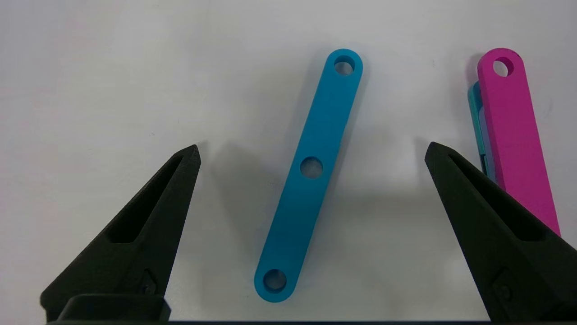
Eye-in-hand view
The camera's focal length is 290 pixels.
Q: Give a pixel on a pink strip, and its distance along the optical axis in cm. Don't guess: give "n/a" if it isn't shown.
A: [514, 136], 12.9 centimeters
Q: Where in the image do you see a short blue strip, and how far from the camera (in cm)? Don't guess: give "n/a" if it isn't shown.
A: [310, 173], 13.6 centimeters
